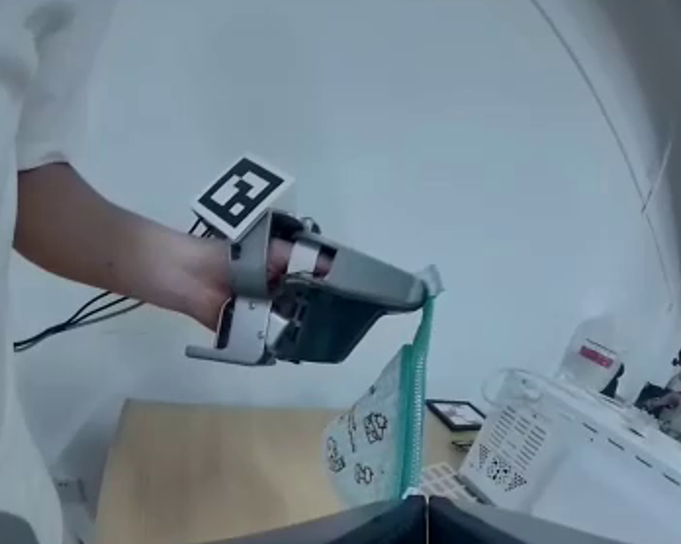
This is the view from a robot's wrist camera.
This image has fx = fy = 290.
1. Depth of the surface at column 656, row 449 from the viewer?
21 centimeters
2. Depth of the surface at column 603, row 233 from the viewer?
120 centimeters
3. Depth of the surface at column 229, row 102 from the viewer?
61 centimeters
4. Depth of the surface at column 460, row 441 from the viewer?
62 centimeters
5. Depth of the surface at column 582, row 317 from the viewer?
131 centimeters
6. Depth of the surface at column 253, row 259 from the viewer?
21 centimeters
